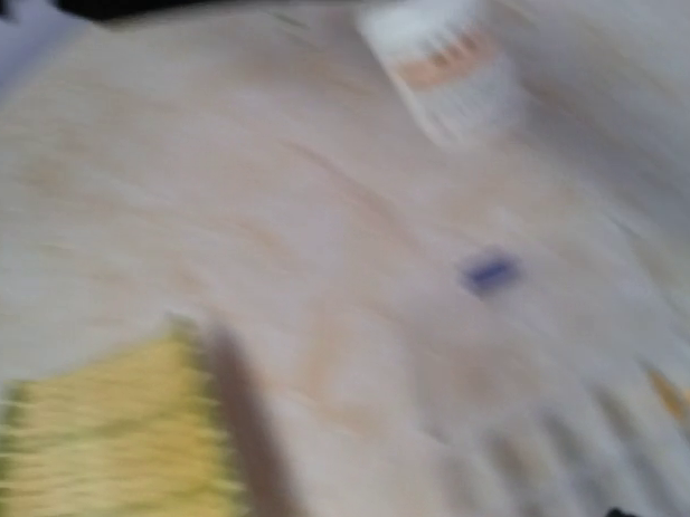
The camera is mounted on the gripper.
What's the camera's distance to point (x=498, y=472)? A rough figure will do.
23 cm

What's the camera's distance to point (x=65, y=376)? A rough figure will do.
30 cm

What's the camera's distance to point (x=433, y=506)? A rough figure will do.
24 cm

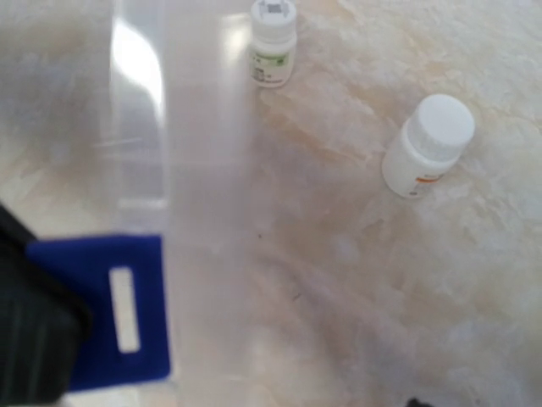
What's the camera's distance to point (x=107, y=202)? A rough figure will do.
23 cm

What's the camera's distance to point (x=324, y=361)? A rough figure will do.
20 cm

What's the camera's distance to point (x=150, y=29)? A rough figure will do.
28 cm

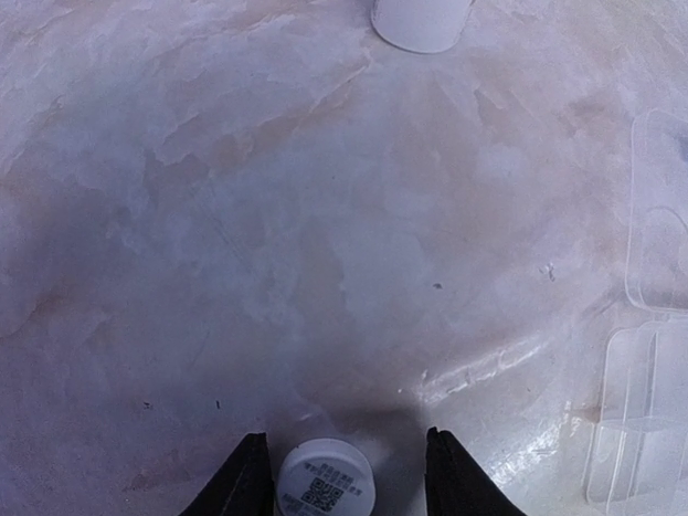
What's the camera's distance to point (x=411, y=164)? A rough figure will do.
11 cm

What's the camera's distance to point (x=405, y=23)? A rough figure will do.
11 cm

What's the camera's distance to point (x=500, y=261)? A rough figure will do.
11 cm

